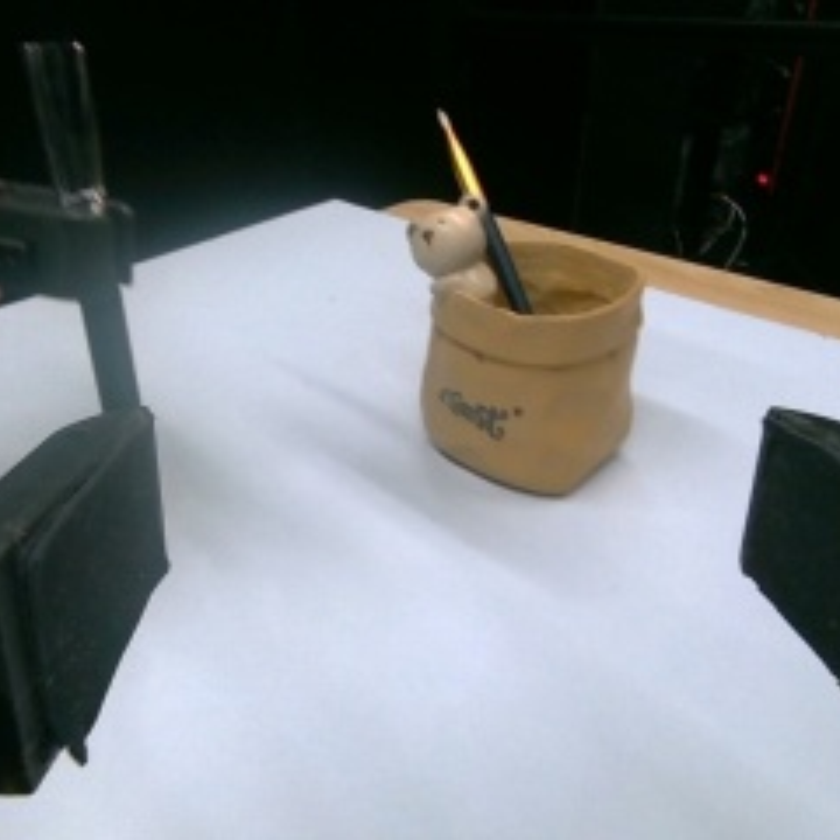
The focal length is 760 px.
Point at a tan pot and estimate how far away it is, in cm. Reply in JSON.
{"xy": [526, 393], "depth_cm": 27.0}
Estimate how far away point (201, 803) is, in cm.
19.8
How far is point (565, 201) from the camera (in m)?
1.519
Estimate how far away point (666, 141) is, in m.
1.486
